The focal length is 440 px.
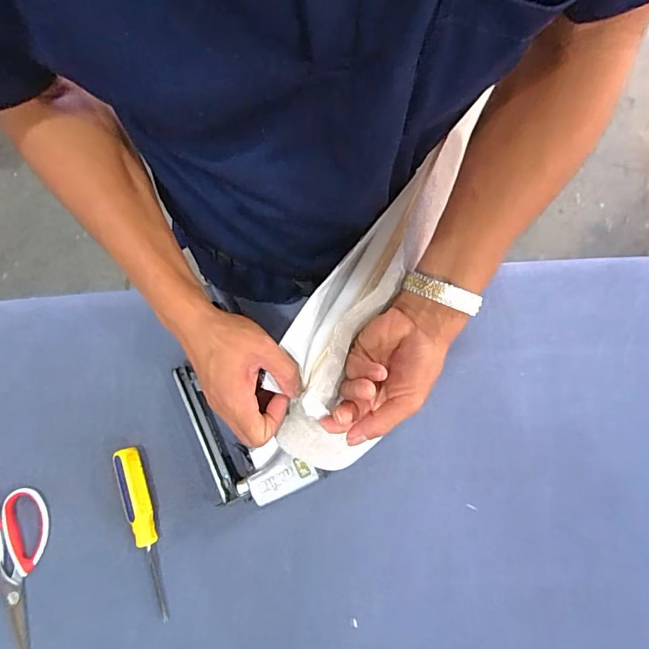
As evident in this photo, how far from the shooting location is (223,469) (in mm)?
498

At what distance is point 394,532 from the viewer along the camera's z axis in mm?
519

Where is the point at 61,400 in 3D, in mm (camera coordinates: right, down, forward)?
(-334, 97, 519)

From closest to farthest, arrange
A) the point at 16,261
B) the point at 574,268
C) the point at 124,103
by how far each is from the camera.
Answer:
1. the point at 124,103
2. the point at 574,268
3. the point at 16,261

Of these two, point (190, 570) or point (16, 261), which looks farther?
point (16, 261)

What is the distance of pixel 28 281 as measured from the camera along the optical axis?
4.186 ft

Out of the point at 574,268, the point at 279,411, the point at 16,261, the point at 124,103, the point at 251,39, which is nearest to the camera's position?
the point at 251,39

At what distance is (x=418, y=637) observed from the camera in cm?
49.1

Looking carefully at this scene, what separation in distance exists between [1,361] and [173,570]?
1.122ft

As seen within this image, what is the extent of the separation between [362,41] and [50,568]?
590 millimetres

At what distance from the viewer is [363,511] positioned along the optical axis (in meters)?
0.523

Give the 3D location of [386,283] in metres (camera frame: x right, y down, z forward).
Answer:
(0.050, -0.033, 0.376)

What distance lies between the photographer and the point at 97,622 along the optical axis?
1.510ft

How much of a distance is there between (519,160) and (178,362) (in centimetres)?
42.7

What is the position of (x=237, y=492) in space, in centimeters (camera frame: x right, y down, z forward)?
(-10.4, 19.8, 49.0)

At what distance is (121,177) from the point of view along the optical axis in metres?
0.349

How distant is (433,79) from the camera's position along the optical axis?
0.817 ft

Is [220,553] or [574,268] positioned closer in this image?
[220,553]

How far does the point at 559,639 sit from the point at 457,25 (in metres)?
0.609

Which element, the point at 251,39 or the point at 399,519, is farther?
the point at 399,519

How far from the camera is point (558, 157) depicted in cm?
32.2

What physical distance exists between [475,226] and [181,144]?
0.222m

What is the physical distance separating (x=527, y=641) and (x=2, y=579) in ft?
1.989
